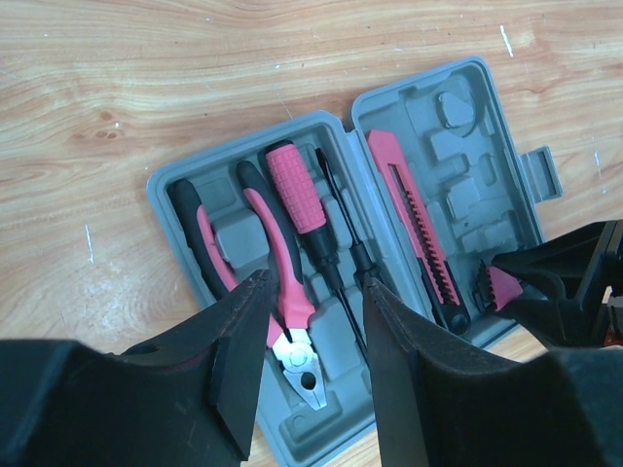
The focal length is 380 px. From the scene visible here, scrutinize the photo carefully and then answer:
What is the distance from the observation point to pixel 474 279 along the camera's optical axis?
293mm

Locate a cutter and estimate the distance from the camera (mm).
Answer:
[414, 224], 267 mm

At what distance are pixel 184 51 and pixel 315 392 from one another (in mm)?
224

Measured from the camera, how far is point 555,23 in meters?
0.332

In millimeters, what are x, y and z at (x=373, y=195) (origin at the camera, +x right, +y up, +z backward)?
(36, 27, -248)

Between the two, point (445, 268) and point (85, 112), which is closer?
point (85, 112)

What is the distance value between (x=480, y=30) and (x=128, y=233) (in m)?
0.303

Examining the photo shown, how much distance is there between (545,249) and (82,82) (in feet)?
1.009

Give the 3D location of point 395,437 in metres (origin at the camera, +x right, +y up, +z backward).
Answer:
(0.017, -0.045, -0.084)

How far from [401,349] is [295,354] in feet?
0.533

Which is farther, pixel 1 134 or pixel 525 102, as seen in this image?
pixel 525 102

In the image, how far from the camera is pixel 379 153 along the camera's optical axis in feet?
0.838

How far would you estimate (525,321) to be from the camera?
0.267 meters

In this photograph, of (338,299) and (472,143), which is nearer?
(338,299)

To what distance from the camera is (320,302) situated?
0.244 meters

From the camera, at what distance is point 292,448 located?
0.784 ft

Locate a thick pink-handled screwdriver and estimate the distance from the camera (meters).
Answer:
(294, 190), 0.228 meters

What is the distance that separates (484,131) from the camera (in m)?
0.288

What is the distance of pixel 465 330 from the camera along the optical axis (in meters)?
0.274
